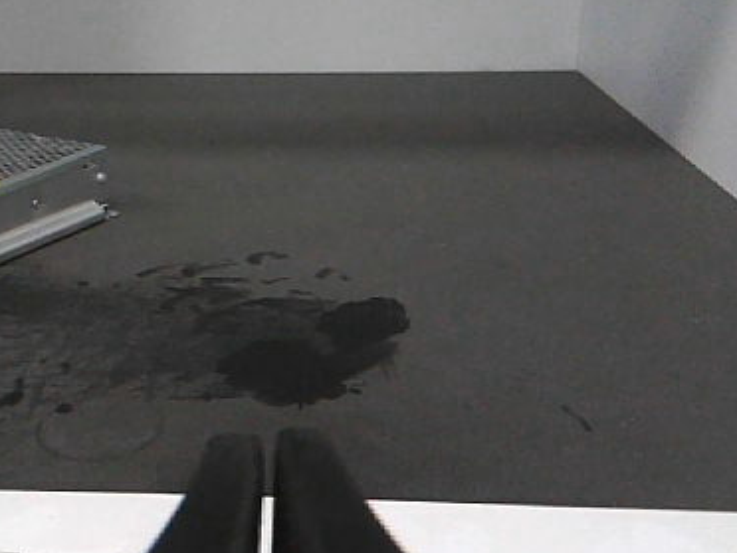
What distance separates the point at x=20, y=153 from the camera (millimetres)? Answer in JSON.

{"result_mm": 527}

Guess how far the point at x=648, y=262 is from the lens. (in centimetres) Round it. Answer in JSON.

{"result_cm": 50}

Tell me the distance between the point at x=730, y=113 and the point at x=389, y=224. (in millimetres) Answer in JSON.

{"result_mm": 219}

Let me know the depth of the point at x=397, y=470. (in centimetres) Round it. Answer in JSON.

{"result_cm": 32}

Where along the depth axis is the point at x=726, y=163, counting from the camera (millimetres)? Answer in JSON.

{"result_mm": 612}

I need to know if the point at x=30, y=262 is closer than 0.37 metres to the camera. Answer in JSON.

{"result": false}

